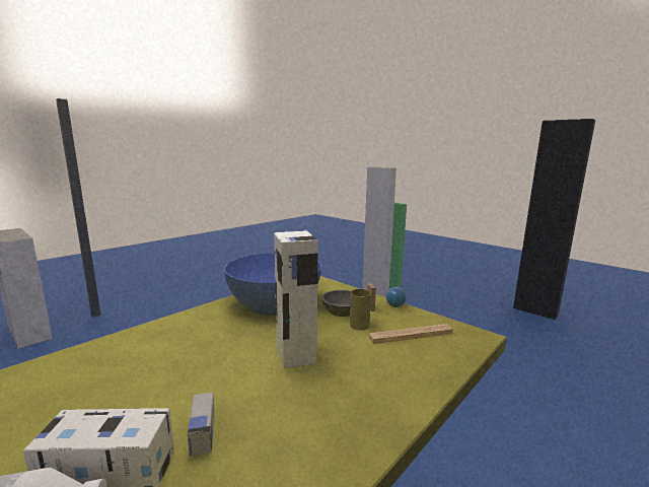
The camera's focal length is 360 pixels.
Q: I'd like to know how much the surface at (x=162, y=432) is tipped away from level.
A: about 89 deg
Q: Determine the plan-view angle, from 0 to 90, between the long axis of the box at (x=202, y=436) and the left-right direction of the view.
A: about 76 deg
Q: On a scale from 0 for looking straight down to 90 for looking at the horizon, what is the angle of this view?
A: about 76 deg
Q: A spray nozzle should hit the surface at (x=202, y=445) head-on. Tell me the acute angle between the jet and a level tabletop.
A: about 0 deg
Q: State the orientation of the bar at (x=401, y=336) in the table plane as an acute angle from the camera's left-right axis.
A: about 15 deg
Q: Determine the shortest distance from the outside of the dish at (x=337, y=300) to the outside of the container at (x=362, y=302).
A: about 0.012 metres
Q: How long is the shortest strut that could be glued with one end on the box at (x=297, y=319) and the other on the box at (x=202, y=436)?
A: about 0.122 metres
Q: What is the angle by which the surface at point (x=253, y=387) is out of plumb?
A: about 90 deg
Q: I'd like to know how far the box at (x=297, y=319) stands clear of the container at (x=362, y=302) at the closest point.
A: about 0.100 metres
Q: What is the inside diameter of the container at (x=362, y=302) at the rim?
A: about 0.036 metres
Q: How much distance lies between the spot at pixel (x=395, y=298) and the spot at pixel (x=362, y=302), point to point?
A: about 0.123 metres
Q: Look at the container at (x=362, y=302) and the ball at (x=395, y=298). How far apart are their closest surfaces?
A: about 0.084 metres
